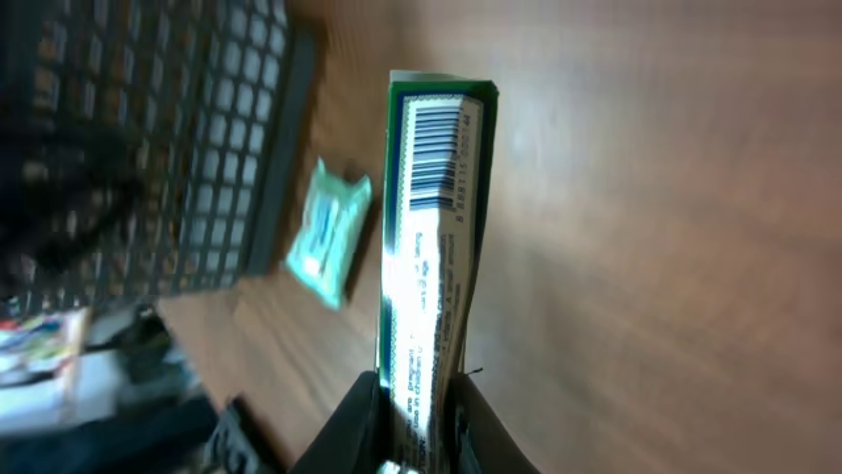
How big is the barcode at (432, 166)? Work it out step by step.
True size ~ 2.0 cm
Endpoints: (430, 208), (437, 107)
Size in the image = sqrt((437 - 430)**2 + (208 - 107)**2) = 101 px
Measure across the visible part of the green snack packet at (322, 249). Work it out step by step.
True size ~ 11.0 cm
Endpoints: (311, 288), (344, 181)
Size in the image = sqrt((344 - 311)**2 + (288 - 181)**2) = 112 px
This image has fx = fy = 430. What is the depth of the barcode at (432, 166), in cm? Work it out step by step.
Distance from the camera = focal length * true size / size in the image = 430 * 2.0 / 101 = 8.5 cm
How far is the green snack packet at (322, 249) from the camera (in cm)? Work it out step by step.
Distance from the camera = focal length * true size / size in the image = 430 * 11.0 / 112 = 42.2 cm
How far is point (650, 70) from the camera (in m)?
0.251
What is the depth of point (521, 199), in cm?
30.4
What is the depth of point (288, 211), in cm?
50.9
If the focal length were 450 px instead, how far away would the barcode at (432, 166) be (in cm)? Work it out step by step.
Distance from the camera = focal length * true size / size in the image = 450 * 2.0 / 101 = 8.9 cm
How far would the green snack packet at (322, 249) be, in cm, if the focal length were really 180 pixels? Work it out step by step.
Distance from the camera = focal length * true size / size in the image = 180 * 11.0 / 112 = 17.7 cm
